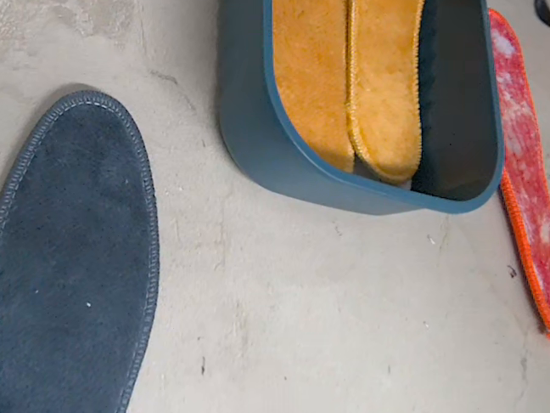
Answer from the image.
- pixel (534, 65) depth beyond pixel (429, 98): 136 mm
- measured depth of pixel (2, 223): 234 mm
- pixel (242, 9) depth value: 297 mm
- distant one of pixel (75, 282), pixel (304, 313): pixel (304, 313)
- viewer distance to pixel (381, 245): 370 mm
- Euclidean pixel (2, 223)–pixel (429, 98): 272 mm
